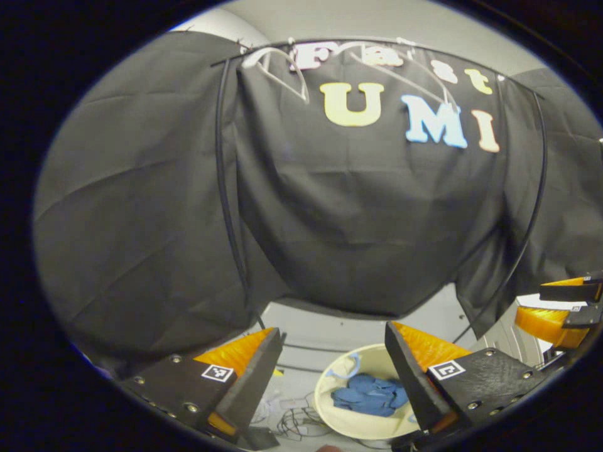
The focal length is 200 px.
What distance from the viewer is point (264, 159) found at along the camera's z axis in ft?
3.01

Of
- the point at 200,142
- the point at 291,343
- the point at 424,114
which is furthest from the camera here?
the point at 291,343

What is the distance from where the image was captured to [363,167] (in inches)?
30.55

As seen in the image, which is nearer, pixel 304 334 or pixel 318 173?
pixel 318 173

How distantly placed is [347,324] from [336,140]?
114.6 cm

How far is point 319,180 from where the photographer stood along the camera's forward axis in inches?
33.77

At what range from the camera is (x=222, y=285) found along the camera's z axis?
1002 mm

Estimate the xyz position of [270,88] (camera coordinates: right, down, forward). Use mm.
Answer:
(-192, -818, 812)

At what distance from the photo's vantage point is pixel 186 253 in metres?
0.79

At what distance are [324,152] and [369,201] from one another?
314 millimetres

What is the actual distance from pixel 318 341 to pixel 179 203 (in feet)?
3.56

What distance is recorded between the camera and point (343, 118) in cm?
76.2

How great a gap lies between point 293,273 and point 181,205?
68.0 centimetres

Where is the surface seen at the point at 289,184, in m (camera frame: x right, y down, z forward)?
(-0.055, -0.210, 0.888)

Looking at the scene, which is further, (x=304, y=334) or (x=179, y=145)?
(x=304, y=334)

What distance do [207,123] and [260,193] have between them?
49.8cm

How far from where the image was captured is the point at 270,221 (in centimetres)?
96.4

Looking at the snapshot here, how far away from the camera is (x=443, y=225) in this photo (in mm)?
695

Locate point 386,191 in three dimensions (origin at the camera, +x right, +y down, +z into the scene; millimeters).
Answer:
(345, -162, 758)

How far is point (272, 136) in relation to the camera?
863mm

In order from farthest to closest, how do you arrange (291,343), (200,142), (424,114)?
(291,343) → (200,142) → (424,114)

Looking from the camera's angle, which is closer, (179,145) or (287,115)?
(179,145)

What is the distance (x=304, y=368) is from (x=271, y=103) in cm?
154.4
